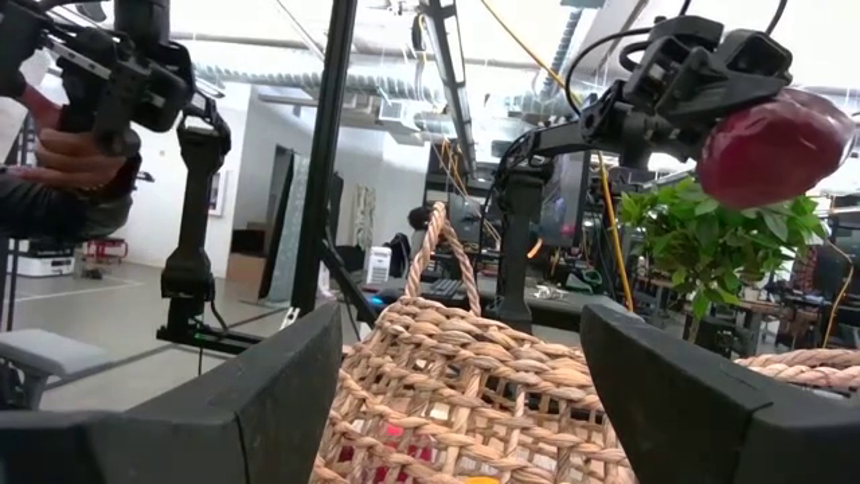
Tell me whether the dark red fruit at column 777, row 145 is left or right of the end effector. right
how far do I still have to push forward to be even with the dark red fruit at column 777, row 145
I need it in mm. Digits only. 226
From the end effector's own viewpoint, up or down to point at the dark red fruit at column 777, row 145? up
